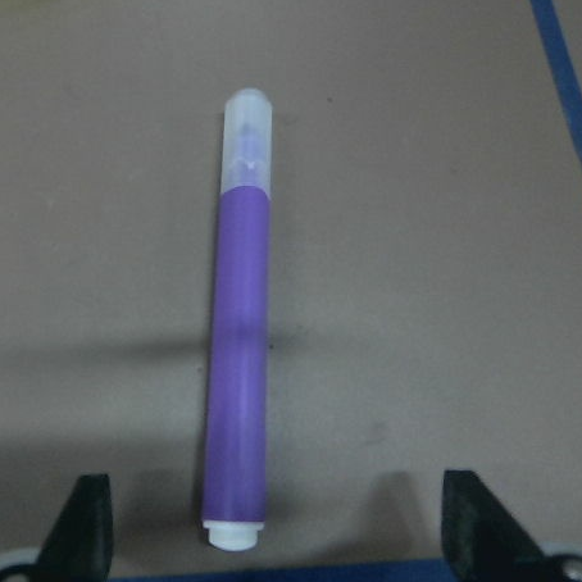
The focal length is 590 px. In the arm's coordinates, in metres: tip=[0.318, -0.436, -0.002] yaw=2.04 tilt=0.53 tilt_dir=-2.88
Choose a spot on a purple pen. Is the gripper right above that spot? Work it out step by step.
Purple pen: pixel (240, 391)
Where the gripper would land: (273, 490)
Gap right in the image ≈ -0.009 m
Gap up in the image ≈ 0.025 m
Image right, in the arm's axes = (cos(yaw), sin(yaw)) = (cos(2.04), sin(2.04)) = (-0.452, 0.892)
Image up, in the arm's axes = (-sin(yaw), cos(yaw)) = (-0.892, -0.452)
Move = gap right × image right + gap up × image up = -0.009 × (-0.452, 0.892) + 0.025 × (-0.892, -0.452) = (-0.018, -0.019) m
Target = tip + move = (0.318, -0.436) + (-0.018, -0.019) = (0.300, -0.455) m
Length of the move = √((-0.018)² + (-0.019)²) = 0.026 m
Lined up (within 0.02 m)? 0.026 ≥ 0.02, so no
